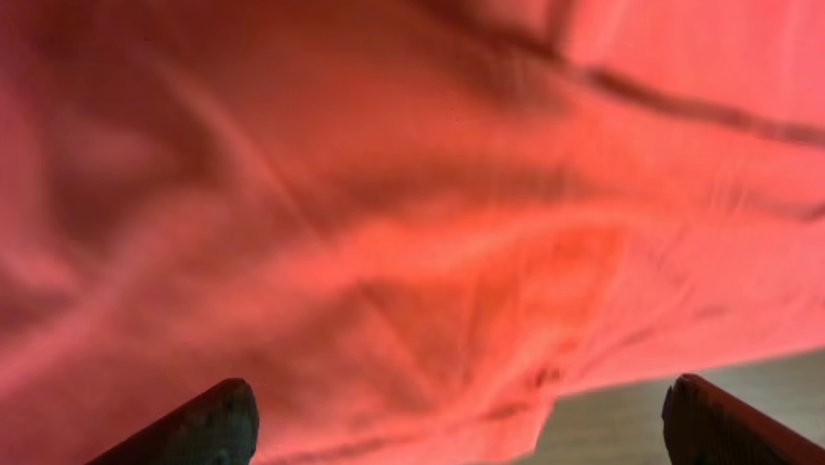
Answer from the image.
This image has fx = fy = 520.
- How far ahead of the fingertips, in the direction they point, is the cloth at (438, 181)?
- 83 mm
